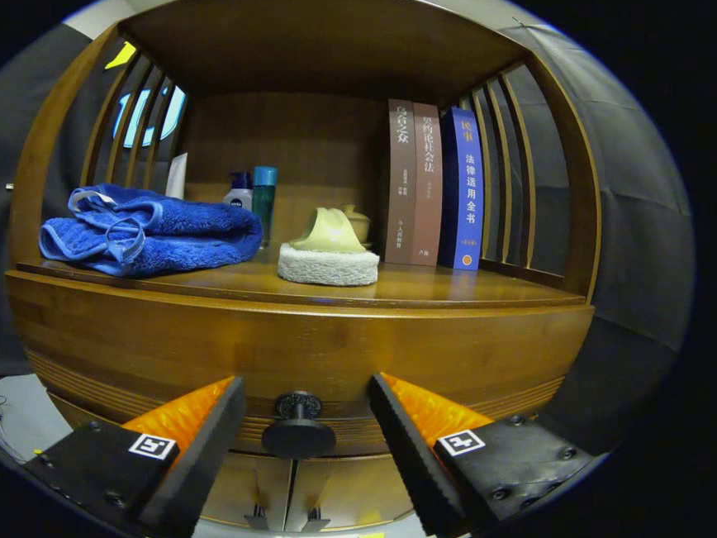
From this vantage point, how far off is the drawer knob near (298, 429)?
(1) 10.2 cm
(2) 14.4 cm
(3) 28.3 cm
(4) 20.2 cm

1

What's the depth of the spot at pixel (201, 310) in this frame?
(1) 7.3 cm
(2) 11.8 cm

2

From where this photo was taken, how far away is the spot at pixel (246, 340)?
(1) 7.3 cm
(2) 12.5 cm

2

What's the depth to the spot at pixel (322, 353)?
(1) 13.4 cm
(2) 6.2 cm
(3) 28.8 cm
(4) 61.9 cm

1

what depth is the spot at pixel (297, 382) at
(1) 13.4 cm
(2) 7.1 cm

1

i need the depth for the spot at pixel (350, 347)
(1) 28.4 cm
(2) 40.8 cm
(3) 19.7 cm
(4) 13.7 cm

4

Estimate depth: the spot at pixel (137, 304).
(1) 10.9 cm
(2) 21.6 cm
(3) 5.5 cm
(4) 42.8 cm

1

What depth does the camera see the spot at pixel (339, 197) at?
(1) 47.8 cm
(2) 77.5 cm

1

